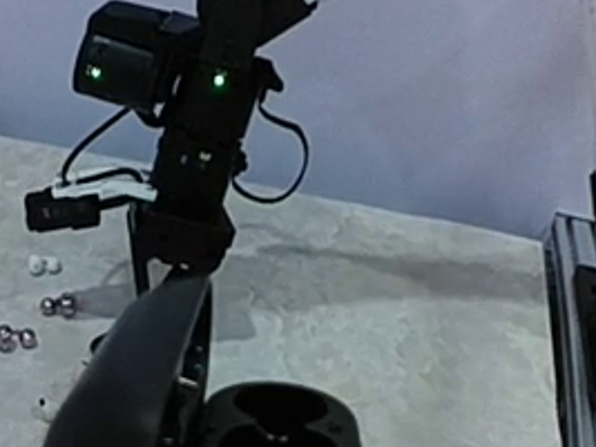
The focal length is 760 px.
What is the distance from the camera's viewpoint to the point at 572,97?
74.4 cm

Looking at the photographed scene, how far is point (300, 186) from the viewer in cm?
86.4

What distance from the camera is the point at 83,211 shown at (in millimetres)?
514

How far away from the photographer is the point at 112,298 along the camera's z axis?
60.2cm

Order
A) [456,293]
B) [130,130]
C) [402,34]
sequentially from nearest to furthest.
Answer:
[456,293] → [402,34] → [130,130]

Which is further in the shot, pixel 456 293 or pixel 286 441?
pixel 456 293

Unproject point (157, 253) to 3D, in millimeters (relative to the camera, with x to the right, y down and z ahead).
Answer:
(-98, 21, 522)

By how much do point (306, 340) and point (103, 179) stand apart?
0.648ft

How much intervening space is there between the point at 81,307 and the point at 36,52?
0.421 metres

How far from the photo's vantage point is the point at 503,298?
0.661 meters

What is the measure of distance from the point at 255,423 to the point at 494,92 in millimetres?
711

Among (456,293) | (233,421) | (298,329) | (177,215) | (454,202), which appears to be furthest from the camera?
(454,202)

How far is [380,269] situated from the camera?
0.684 metres

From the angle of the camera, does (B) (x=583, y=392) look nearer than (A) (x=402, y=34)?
Yes

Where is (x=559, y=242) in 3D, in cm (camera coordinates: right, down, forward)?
(27.2, 1.9, 76.2)

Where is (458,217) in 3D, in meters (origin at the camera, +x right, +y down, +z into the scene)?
(0.179, -0.006, 0.837)

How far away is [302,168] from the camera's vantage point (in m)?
0.854

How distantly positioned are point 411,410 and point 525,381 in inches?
4.08

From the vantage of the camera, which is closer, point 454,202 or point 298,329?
point 298,329

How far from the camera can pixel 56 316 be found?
0.572 metres

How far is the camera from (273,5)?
468 mm

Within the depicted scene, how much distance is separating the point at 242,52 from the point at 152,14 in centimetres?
7.6

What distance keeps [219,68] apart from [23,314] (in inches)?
9.93
